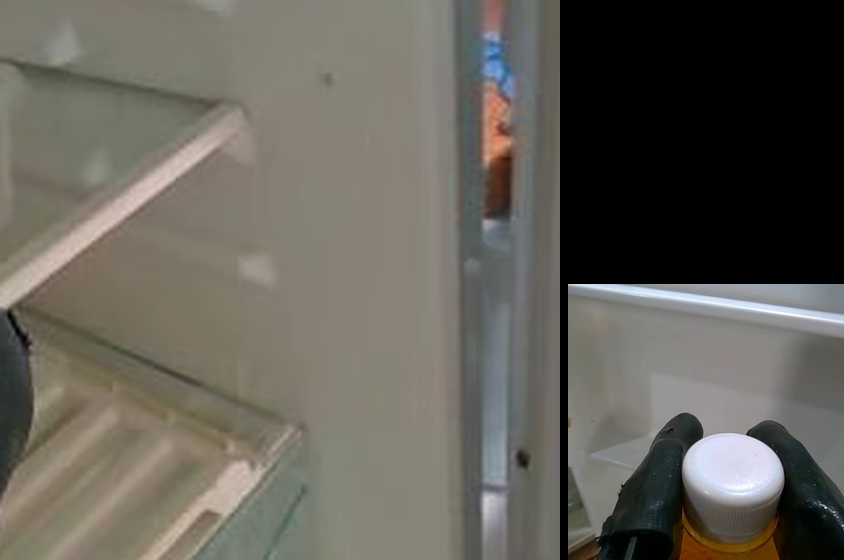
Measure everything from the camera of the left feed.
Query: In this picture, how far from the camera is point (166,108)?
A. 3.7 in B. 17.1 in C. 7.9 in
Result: B
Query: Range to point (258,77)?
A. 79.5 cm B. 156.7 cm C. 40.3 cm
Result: C
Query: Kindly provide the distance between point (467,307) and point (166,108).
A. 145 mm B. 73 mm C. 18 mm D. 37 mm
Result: A
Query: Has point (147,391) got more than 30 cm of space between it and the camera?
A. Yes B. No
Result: A
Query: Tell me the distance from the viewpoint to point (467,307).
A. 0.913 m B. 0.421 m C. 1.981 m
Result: B
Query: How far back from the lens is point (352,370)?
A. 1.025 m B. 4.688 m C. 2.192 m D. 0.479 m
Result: D
